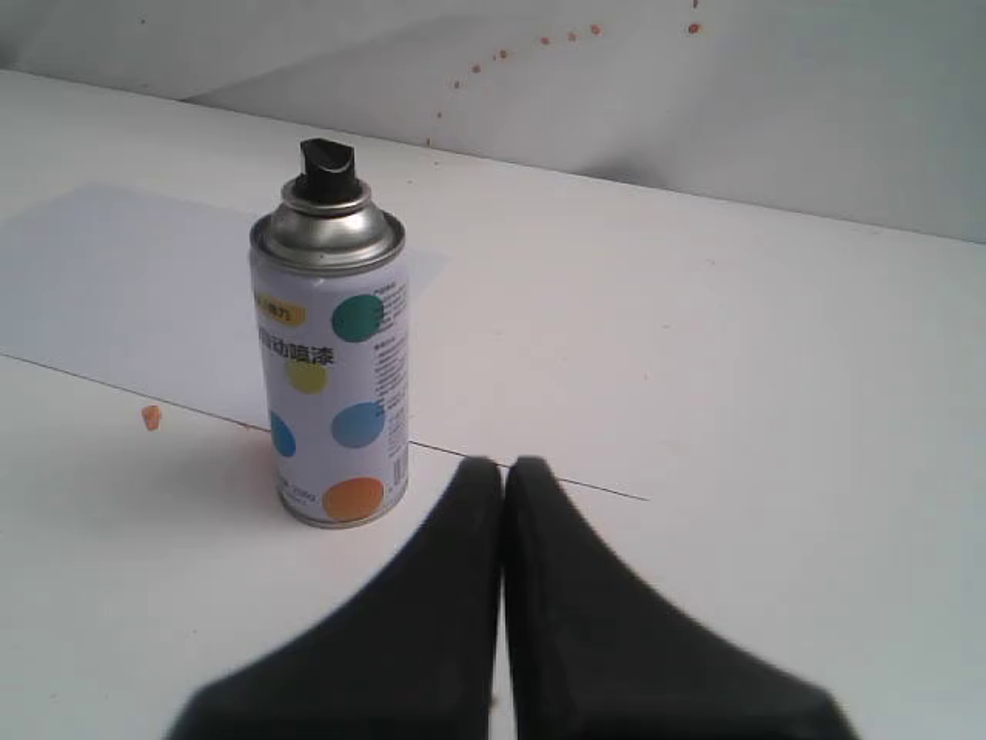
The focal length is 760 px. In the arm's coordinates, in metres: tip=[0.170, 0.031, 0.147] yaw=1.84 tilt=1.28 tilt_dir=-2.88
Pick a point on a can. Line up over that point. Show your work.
Can: at (332, 378)
Where the gripper would land: below the image
Gap right in the image ≈ -0.057 m
Gap up in the image ≈ 0.150 m
Image right, in the arm's axes = (cos(yaw), sin(yaw)) = (cos(1.84), sin(1.84)) = (-0.266, 0.964)
Image up, in the arm's axes = (-sin(yaw), cos(yaw)) = (-0.964, -0.266)
Move = gap right * image right + gap up * image up = -0.057 * (-0.266, 0.964) + 0.150 * (-0.964, -0.266) = (-0.129, -0.095) m
New position = tip + move = (0.170, 0.031) + (-0.129, -0.095) = (0.041, -0.064) m
Distance to move = sqrt((-0.129)^2 + (-0.095)^2) = 0.160 m
Already lined up (within 0.02 m)? 0.160 >= 0.02, so no
